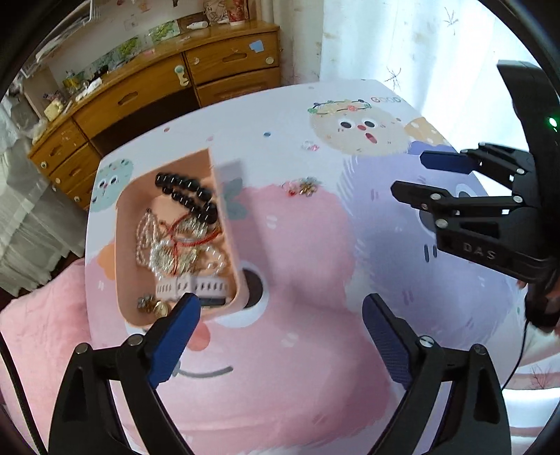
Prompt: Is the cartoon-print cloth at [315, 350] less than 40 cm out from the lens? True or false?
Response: True.

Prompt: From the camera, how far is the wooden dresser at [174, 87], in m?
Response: 0.567 m.

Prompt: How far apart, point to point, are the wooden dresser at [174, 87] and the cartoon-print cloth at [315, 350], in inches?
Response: 33.6 in.

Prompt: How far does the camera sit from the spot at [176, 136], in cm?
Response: 31.0 cm.

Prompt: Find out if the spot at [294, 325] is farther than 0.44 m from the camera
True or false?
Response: False.

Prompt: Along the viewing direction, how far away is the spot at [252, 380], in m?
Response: 0.169 m.

